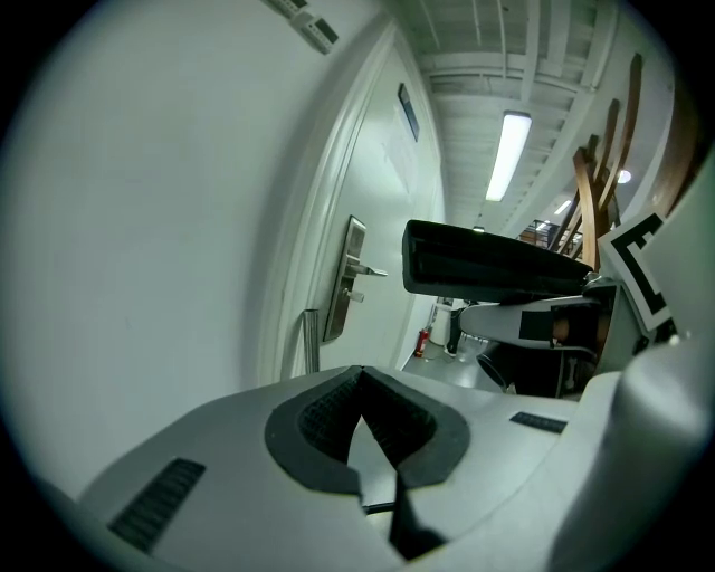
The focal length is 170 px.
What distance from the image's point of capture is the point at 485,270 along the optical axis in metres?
0.098

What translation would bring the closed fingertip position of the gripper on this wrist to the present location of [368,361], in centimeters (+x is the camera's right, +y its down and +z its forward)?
(3.4, 31.2, 64.5)

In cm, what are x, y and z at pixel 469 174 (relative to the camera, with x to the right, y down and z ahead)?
(132.2, -131.2, 159.5)

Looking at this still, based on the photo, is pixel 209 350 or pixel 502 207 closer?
pixel 209 350

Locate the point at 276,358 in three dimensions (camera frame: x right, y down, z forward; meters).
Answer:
(-0.146, 0.130, 0.266)

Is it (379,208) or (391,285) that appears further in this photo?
(391,285)

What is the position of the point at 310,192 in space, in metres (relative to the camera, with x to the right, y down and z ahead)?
(-0.076, -0.143, 0.238)

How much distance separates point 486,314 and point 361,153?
1.421 ft

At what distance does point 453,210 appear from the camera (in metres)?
2.590

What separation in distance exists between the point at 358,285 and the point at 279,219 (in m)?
0.303

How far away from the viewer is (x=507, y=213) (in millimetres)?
2030

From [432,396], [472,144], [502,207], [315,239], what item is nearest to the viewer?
[432,396]

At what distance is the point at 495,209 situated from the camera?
2066mm

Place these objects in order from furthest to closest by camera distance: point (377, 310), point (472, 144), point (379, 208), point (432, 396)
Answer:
point (472, 144) → point (377, 310) → point (379, 208) → point (432, 396)

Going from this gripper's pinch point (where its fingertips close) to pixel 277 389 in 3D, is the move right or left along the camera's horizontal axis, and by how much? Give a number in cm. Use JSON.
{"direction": "left", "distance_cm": 4.9}

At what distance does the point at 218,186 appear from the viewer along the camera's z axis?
0.148 m

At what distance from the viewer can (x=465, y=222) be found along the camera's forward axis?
2.875 m

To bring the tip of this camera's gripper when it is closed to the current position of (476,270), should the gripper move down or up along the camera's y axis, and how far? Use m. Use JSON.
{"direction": "up", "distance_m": 0.062}

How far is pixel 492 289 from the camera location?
95mm

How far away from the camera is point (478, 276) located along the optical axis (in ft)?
0.320

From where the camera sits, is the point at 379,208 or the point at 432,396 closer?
the point at 432,396

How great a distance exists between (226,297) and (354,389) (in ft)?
0.682

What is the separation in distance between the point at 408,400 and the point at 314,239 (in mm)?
283

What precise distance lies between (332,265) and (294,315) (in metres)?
0.146

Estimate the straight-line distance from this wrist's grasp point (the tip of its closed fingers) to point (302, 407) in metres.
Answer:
0.059

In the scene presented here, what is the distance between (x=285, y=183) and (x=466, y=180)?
2393 mm

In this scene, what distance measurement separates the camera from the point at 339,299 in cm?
41.3
